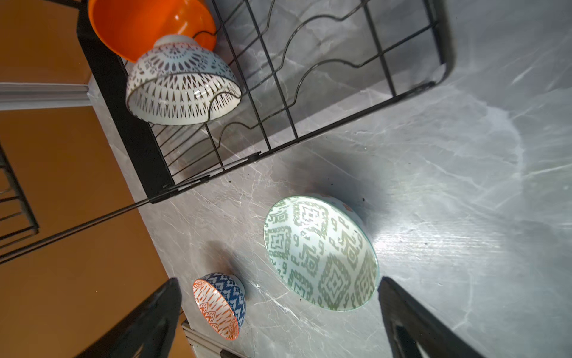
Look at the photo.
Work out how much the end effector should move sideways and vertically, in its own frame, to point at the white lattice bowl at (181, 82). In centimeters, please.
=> 11.7cm to the left and 7.0cm up
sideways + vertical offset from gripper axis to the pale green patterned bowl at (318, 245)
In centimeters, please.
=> 5.2cm to the right and 10.0cm down
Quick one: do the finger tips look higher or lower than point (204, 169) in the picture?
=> lower
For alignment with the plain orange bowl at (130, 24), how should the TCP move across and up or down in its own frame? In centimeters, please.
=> 15.3cm to the left and 12.4cm up
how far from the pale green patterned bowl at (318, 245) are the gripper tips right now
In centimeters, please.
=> 16.7cm
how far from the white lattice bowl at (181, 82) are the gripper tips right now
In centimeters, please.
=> 25.0cm
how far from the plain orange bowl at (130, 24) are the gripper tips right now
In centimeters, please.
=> 27.6cm
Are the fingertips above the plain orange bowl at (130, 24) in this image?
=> no
